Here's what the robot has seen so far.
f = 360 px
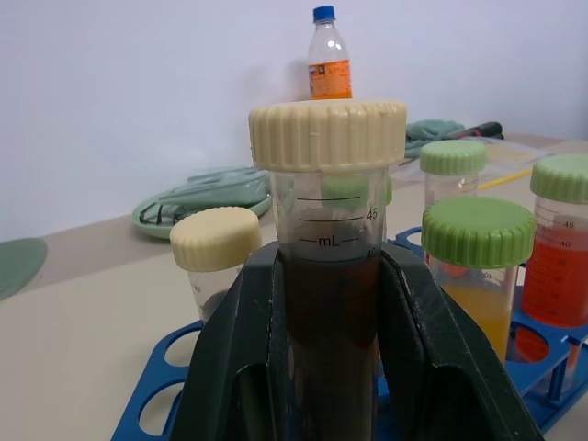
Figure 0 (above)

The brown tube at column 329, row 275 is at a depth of 0.080 metres.
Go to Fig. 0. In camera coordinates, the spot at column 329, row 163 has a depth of 0.070 metres.
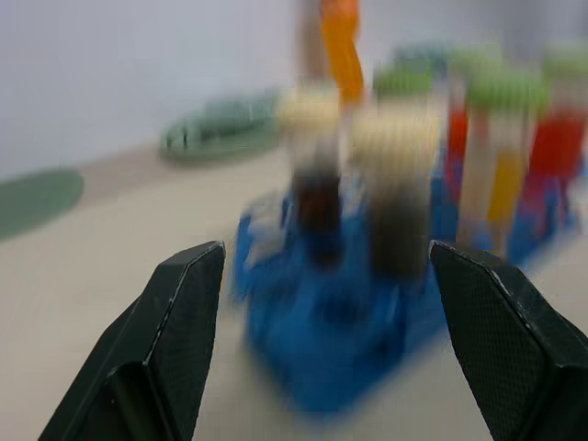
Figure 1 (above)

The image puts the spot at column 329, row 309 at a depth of 0.170 metres.
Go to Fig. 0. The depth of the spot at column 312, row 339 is 0.086 metres.
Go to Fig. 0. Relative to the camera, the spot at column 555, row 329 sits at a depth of 0.166 metres.
